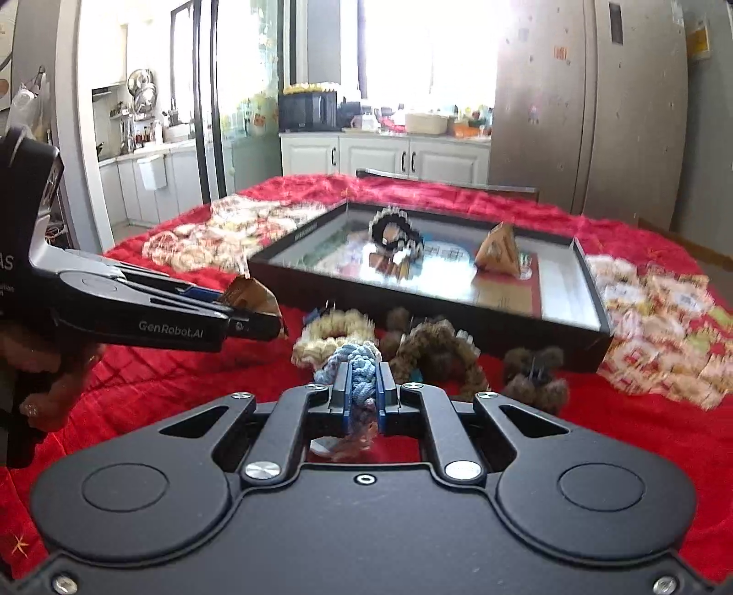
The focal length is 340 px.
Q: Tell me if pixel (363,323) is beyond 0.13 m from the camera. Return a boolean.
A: true
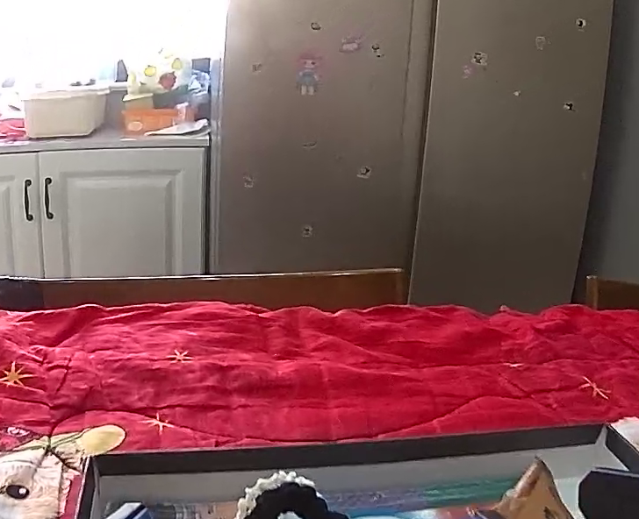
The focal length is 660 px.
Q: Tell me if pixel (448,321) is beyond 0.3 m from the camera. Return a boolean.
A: true
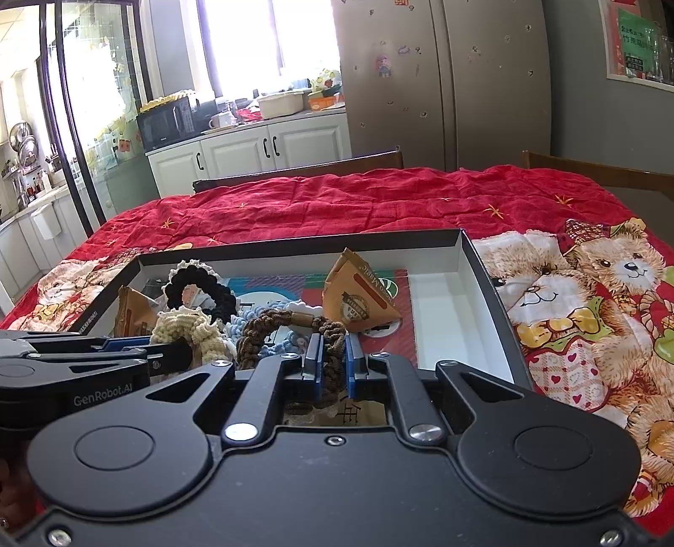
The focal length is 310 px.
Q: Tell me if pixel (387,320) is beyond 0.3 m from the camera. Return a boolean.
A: false
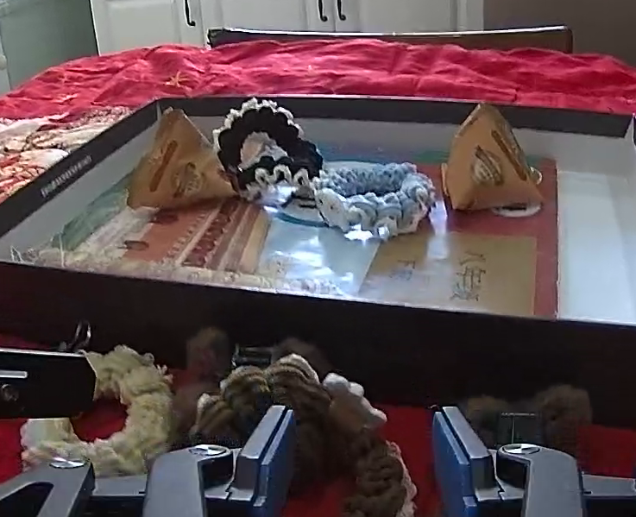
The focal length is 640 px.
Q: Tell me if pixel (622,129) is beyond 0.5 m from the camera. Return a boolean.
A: false
